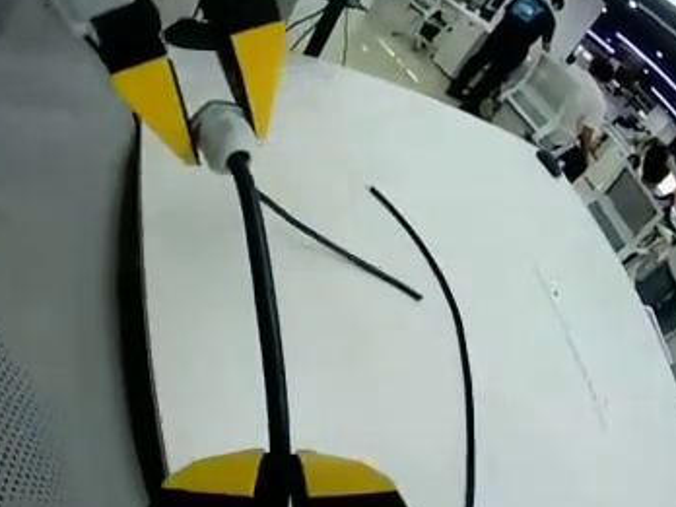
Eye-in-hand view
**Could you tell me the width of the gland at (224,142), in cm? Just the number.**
2.0

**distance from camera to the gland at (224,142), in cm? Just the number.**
14.1

